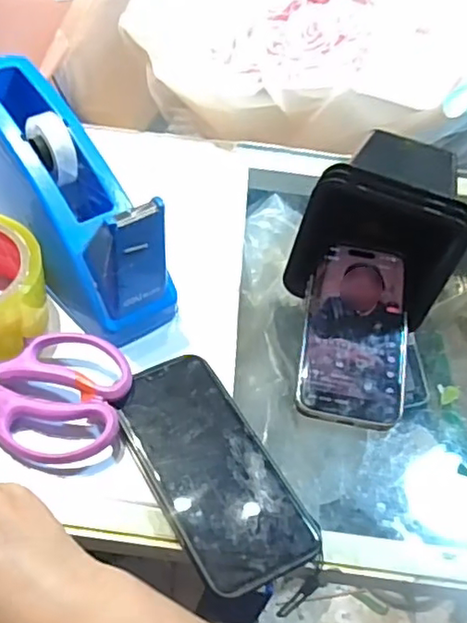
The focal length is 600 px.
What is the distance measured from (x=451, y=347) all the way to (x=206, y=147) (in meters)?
0.290

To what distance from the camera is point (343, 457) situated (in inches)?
17.99

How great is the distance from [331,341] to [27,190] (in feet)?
0.799

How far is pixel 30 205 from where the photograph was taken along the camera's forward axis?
439 mm

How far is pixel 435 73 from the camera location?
0.817 m

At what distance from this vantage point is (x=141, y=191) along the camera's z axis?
1.830 feet

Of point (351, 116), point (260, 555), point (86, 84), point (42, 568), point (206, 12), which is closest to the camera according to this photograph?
point (42, 568)

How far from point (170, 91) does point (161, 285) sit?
17.49 inches

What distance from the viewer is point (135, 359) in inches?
17.03

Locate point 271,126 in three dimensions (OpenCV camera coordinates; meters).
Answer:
(0.043, -0.226, 0.807)

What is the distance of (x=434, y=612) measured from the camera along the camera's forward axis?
0.517 metres

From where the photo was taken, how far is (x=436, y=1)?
935mm

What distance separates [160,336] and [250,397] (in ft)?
0.336

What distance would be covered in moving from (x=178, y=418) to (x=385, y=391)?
146 millimetres

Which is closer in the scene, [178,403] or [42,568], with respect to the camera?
[42,568]

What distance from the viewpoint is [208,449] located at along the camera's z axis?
380 mm

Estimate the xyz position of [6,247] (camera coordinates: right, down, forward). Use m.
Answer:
(-0.168, -0.047, 0.442)

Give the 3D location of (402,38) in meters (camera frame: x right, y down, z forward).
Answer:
(0.207, -0.336, 0.853)

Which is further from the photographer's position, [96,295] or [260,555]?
[96,295]

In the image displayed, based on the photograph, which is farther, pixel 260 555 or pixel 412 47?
pixel 412 47

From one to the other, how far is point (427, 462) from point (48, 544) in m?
0.345

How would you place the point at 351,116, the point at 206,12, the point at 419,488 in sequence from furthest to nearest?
the point at 206,12, the point at 351,116, the point at 419,488

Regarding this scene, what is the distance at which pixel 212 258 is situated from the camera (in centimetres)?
51.3
